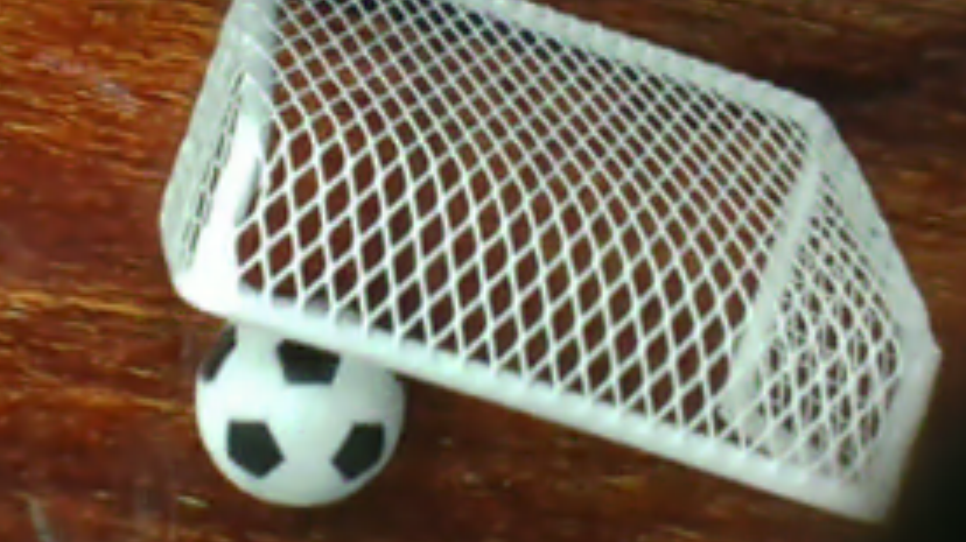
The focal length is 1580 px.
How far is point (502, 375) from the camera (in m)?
0.225
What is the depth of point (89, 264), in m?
0.282
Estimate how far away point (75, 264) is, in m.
0.282
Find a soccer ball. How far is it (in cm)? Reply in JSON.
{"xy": [299, 410], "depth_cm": 25.3}
